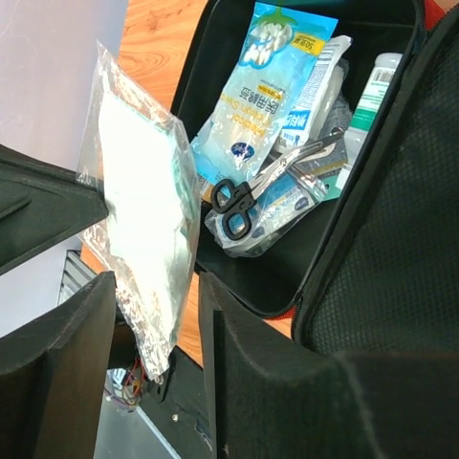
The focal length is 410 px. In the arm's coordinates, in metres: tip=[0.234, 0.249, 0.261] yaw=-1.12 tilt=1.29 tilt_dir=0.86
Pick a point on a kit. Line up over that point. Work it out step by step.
Kit: at (455, 206)
Spot straight below the gripper: (166, 281)
Offset right in the picture: about 0.042 m
Offset up in the picture: about 0.046 m
Picture right, in the arm's axes = (cos(yaw), sin(yaw)) = (cos(-1.12), sin(-1.12)) = (0.436, -0.900)
Picture up, in the arm's axes = (-sin(yaw), cos(yaw)) = (0.900, 0.436)
Move = offset right * picture right + offset up * picture up = 0.042 * (0.436, -0.900) + 0.046 * (0.900, 0.436) = (0.060, -0.018) m
New position = tip + move = (0.234, 0.249) + (0.060, -0.018) = (0.294, 0.231) m
Distance to move = sqrt(0.060^2 + (-0.018)^2) = 0.063 m
Lined up to begin with (within 0.02 m)? 0.063 >= 0.02, so no
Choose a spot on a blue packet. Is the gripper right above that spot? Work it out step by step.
Blue packet: at (290, 33)
Spot straight below the gripper: (166, 281)
Offset right in the picture: about -0.071 m (measured in the arm's xy plane; from this camera angle, the point appears right of the landing spot)
Offset up in the picture: about 0.231 m
Picture right, in the arm's axes = (cos(yaw), sin(yaw)) = (cos(-1.12), sin(-1.12)) = (0.436, -0.900)
Picture up, in the arm's axes = (-sin(yaw), cos(yaw)) = (0.900, 0.436)
Move = offset right * picture right + offset up * picture up = -0.071 * (0.436, -0.900) + 0.231 * (0.900, 0.436) = (0.177, 0.165) m
New position = tip + move = (0.234, 0.249) + (0.177, 0.165) = (0.411, 0.414) m
Distance to move = sqrt(0.177^2 + 0.165^2) = 0.242 m
Lined up (within 0.02 m)? 0.242 >= 0.02, so no
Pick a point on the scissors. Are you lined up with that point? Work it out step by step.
Scissors: at (233, 206)
Spot straight below the gripper: (166, 281)
Offset right in the picture: about -0.152 m (measured in the arm's xy plane; from this camera angle, the point appears right of the landing spot)
Offset up in the picture: about 0.092 m
Picture right, in the arm's axes = (cos(yaw), sin(yaw)) = (cos(-1.12), sin(-1.12)) = (0.436, -0.900)
Picture up, in the arm's axes = (-sin(yaw), cos(yaw)) = (0.900, 0.436)
Move = offset right * picture right + offset up * picture up = -0.152 * (0.436, -0.900) + 0.092 * (0.900, 0.436) = (0.017, 0.177) m
New position = tip + move = (0.234, 0.249) + (0.017, 0.177) = (0.251, 0.426) m
Distance to move = sqrt(0.017^2 + 0.177^2) = 0.178 m
Lined up (within 0.02 m)? 0.178 >= 0.02, so no
